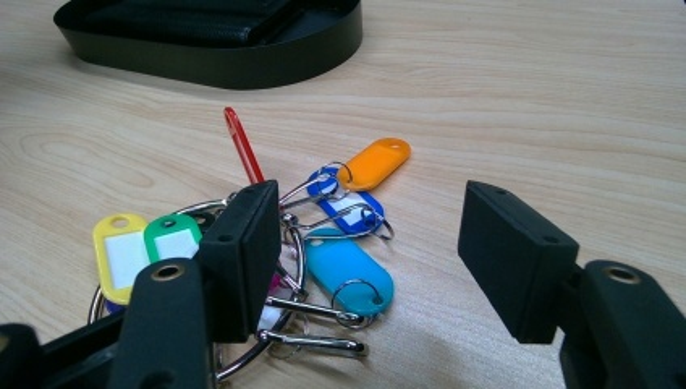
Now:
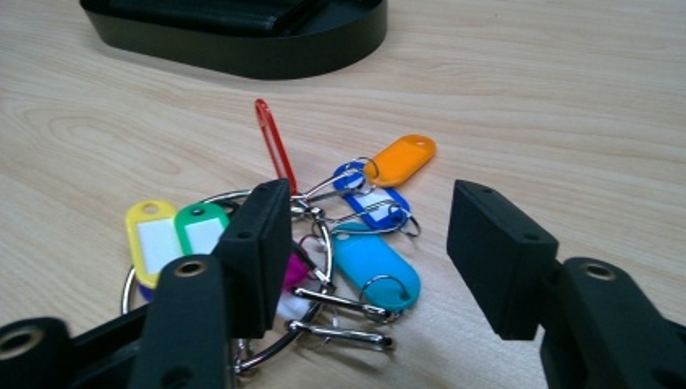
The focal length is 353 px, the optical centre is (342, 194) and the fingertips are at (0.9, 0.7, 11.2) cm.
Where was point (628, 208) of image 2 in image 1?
[601, 201]
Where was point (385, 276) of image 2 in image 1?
[357, 280]
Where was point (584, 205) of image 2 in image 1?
[558, 200]
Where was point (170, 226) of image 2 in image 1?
[140, 239]
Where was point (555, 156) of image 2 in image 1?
[529, 153]
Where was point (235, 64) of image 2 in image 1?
[211, 75]
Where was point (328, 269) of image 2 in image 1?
[300, 276]
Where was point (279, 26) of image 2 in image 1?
[254, 36]
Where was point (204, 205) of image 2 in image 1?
[176, 216]
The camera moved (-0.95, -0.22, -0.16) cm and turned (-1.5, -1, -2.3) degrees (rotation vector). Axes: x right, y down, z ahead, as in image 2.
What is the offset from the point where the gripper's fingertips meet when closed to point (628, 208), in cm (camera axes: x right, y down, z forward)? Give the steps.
Match in image 1: (601, 201)
Lens distortion: small
Corrected for the turn = (601, 201) rotated by (1.5, 1, 2.3) degrees = (610, 202)
Parallax in x = 610 − 628 = -18 px
Pixels from centre = 610 − 342 = 268 px
Depth = (focal length × move right − pixels from centre × move ahead) ÷ parallax = (353 × (-0.95) − 268 × (-0.16)) ÷ (-18) = (-335.35 − (-42.88)) ÷ (-18) = -292.47 ÷ (-18) = 16.2 cm
Right of the camera ≈ 13.3 cm
Down from the camera ≈ 0.7 cm
Offset = (right, down, depth) − fingertips = (13.3, 0.7, 16.2) − (0.9, 0.7, 11.2) = (12.4, 0.0, 5.0) cm
Between the fingers? no
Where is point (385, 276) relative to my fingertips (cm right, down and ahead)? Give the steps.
Match in image 1: (357, 280)
Lens distortion: small
Corrected for the turn = (357, 280) rotated by (1.5, 1, 2.3) degrees = (360, 271)
Parallax in x = 360 − 385 = -25 px
Pixels from centre = 360 − 342 = 18 px
Depth = (focal length × move right − pixels from centre × move ahead) ÷ parallax = (353 × (-0.95) − 18 × (-0.16)) ÷ (-25) = (-335.35 − (-2.88)) ÷ (-25) = -332.47 ÷ (-25) = 13.3 cm
Right of the camera = (x − centre x) × depth ÷ focal length = (385 − 342) × 13.3 ÷ 353 = 1.6 cm
Down from the camera = (y − centre y) × depth ÷ focal length = (276 − 194) × 13.3 ÷ 353 = 3.1 cm
Offset = (right, down, depth) − fingertips = (1.6, 3.1, 13.3) − (0.9, 0.7, 11.2) = (0.7, 2.4, 2.1) cm
Between the fingers? no
